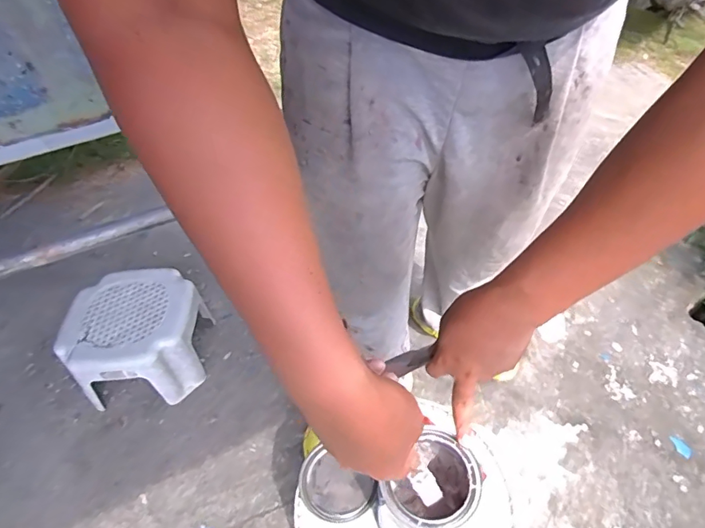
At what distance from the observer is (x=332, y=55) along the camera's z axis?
445 millimetres

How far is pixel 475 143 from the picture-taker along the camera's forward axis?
534 mm

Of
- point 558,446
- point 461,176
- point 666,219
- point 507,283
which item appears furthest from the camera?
point 558,446

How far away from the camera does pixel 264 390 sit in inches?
42.05

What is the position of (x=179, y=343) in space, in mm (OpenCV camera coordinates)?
(-366, 170, 1002)

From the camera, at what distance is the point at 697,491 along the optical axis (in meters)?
0.880

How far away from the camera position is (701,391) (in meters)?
1.022

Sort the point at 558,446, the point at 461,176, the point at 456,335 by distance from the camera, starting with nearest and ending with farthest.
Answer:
1. the point at 456,335
2. the point at 461,176
3. the point at 558,446

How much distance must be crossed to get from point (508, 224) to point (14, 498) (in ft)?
3.447

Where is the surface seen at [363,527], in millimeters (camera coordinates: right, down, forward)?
(15, 308, 539)

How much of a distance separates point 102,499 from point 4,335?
581mm

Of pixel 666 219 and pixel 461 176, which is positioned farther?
pixel 461 176

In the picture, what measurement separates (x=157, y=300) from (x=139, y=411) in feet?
0.812

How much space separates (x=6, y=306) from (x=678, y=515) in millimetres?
1668

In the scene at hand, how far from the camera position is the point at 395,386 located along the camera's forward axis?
0.320 metres

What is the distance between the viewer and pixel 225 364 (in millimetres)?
1134

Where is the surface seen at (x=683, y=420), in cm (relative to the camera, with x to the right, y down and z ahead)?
(73.2, 34.5, 97.7)

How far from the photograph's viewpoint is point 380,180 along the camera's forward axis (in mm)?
523

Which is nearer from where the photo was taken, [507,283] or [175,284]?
[507,283]

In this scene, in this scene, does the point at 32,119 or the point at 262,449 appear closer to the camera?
the point at 32,119

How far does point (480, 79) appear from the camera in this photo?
0.464 m

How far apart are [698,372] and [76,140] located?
1.350m

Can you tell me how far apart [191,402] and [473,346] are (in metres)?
0.829
